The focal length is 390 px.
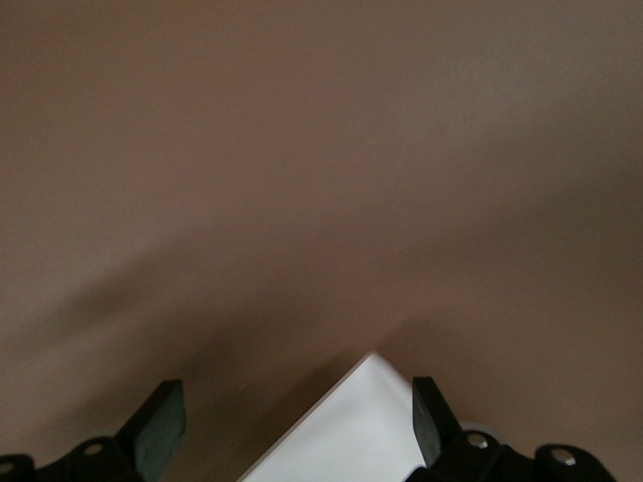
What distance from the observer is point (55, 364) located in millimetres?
389

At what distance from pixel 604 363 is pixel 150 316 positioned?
45.1 cm

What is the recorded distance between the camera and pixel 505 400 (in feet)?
1.26

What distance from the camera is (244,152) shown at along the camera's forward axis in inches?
14.60

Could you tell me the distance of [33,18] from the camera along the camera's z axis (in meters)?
0.37

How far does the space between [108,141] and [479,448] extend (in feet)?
1.31

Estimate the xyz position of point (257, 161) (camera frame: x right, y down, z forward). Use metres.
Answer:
(-0.063, -0.078, 0.371)

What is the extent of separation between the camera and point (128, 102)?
37.1 centimetres

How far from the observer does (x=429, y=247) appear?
37.6 cm

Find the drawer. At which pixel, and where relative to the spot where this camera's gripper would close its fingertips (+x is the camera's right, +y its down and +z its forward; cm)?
(353, 427), offset (3.4, 8.8, 14.5)

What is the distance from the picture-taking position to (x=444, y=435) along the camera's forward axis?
0.11m

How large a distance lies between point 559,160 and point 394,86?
6.74 inches

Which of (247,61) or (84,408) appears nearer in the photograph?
(247,61)

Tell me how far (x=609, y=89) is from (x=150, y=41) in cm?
43.5

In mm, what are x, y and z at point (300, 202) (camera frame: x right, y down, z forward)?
(-22, -39, 375)

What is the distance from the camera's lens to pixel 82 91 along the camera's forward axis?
14.65 inches
